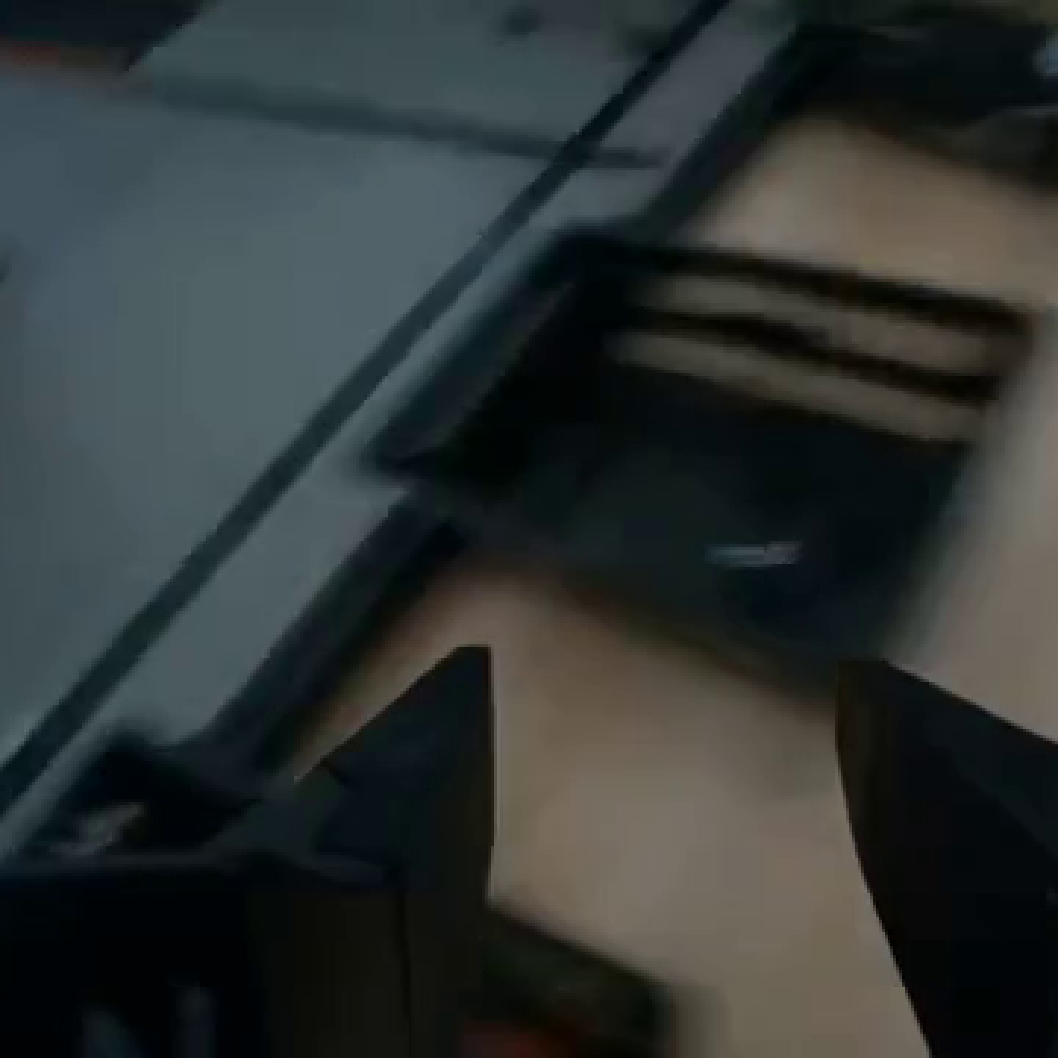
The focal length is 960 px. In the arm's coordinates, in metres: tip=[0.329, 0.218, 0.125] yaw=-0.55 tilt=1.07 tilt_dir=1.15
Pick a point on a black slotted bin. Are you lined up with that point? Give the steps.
Black slotted bin: pixel (771, 442)
Spot straight below the gripper: (815, 997)
Gap right in the image: about 0.007 m (measured in the arm's xy plane; from this camera angle, the point appears left of the landing spot)
Gap up in the image: about 0.155 m
Image right, in the arm's axes = (cos(yaw), sin(yaw)) = (cos(-0.55), sin(-0.55)) = (0.853, -0.523)
Image up, in the arm's axes = (-sin(yaw), cos(yaw)) = (0.523, 0.853)
Move = gap right * image right + gap up * image up = 0.007 * (0.853, -0.523) + 0.155 * (0.523, 0.853) = (0.087, 0.129) m
Target = tip + move = (0.329, 0.218) + (0.087, 0.129) = (0.416, 0.347) m
Distance to move = sqrt(0.087^2 + 0.129^2) = 0.156 m
Lined up (within 0.02 m)? 0.156 >= 0.02, so no
